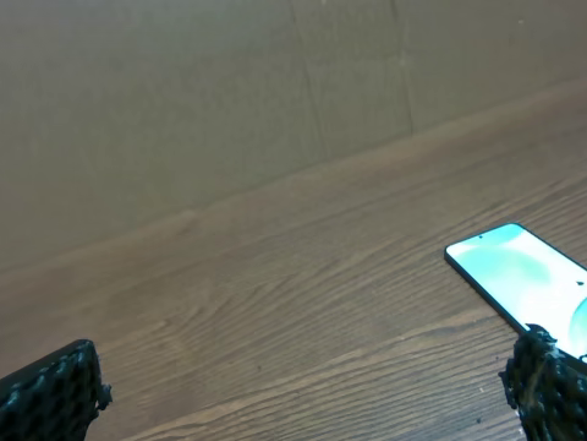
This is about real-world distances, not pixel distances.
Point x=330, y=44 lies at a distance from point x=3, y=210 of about 531mm.
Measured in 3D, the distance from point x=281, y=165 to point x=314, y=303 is 311mm.
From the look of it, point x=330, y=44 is 566mm from the camera.
